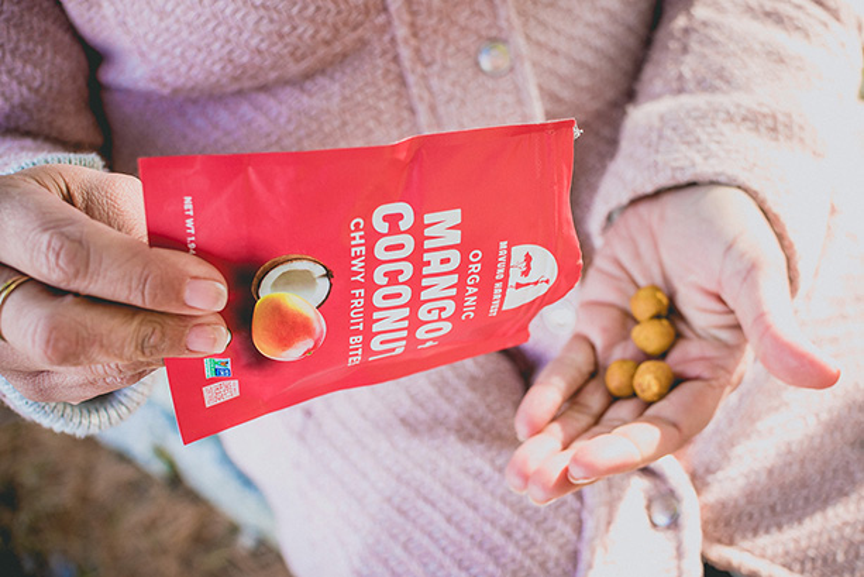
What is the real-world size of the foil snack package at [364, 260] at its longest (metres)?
0.163
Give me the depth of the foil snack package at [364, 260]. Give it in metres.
0.284
